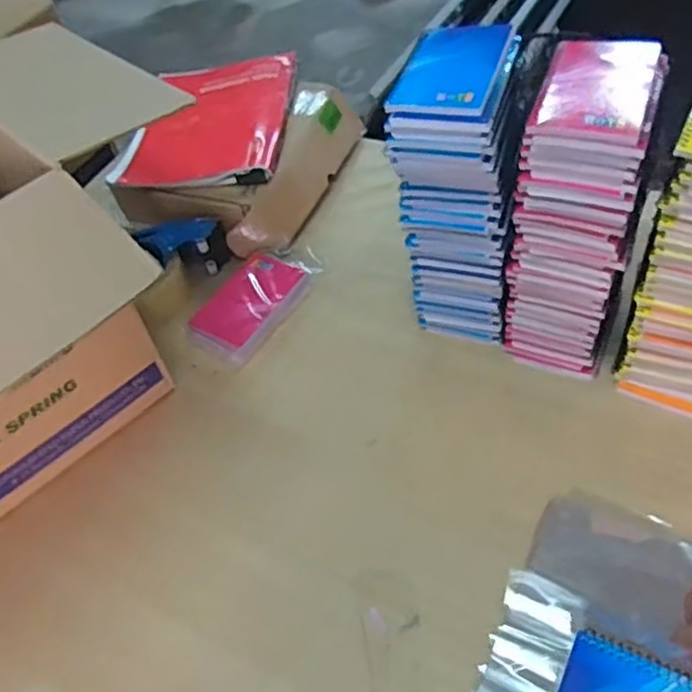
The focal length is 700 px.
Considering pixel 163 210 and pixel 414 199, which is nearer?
pixel 414 199

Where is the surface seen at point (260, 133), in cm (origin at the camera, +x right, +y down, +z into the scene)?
(-11.6, -29.0, 95.0)

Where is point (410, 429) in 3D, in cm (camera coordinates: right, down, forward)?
(6.6, 8.4, 70.9)

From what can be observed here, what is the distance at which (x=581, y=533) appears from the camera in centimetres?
61.7

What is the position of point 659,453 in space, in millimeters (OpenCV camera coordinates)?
(298, 102, 663)

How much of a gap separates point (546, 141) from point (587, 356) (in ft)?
0.83

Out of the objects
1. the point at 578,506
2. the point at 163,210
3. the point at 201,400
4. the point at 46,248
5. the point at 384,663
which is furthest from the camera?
the point at 163,210

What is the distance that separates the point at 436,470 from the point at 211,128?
0.59 metres

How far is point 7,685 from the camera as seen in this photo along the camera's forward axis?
58.6 cm

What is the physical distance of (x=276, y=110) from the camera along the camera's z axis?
994mm

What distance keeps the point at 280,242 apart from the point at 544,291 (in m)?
0.36

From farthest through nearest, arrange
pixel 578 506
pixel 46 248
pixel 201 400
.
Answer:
1. pixel 201 400
2. pixel 578 506
3. pixel 46 248

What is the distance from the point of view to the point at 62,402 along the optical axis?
2.253ft

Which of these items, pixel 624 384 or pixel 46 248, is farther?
pixel 624 384

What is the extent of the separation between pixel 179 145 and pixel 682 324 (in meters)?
0.67

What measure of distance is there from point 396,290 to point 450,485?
0.26m

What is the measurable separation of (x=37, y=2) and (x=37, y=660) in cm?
101.8

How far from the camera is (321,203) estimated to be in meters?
0.95

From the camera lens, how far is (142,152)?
959 millimetres

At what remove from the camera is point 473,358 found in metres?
0.76

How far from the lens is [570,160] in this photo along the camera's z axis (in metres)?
0.55

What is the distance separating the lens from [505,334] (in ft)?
2.46
